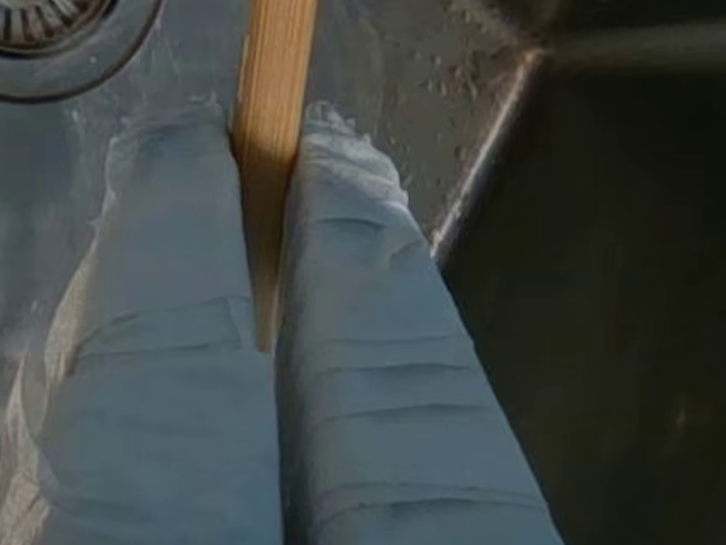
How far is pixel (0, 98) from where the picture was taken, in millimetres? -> Approximately 399mm.
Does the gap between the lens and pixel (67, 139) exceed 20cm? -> yes
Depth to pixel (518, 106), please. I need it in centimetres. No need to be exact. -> Approximately 53cm.
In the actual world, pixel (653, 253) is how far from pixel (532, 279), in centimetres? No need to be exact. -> About 5cm, straight-line.
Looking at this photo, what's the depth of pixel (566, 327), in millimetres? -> Depth: 464mm.
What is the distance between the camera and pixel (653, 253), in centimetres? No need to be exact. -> It's about 45cm away.
